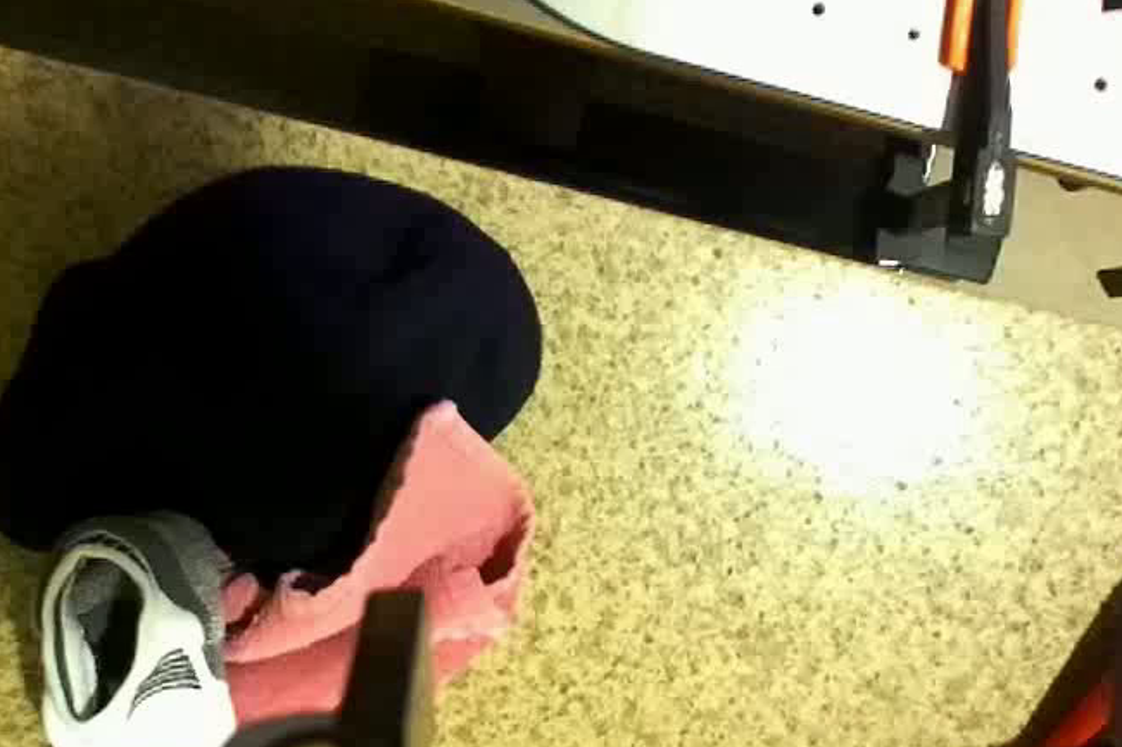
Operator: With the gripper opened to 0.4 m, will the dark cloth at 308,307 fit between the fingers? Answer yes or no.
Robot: Yes
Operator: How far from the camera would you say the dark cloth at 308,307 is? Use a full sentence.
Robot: From where the picture was taken, the dark cloth at 308,307 is about 43.4 cm away.
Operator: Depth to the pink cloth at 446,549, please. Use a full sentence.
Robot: The z-distance from the camera to the pink cloth at 446,549 is 49.0 cm.
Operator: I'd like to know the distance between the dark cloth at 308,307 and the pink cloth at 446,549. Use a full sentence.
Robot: Measured point to point, the dark cloth at 308,307 and the pink cloth at 446,549 are 11.1 cm apart.
